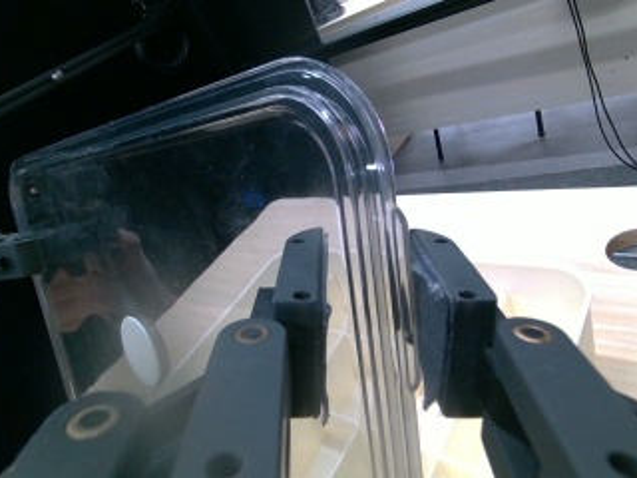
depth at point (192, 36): 1.45 m
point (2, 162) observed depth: 1.10 m
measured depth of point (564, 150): 1.51 m
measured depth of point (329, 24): 1.33 m
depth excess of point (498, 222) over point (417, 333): 0.35 m
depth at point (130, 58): 1.36 m
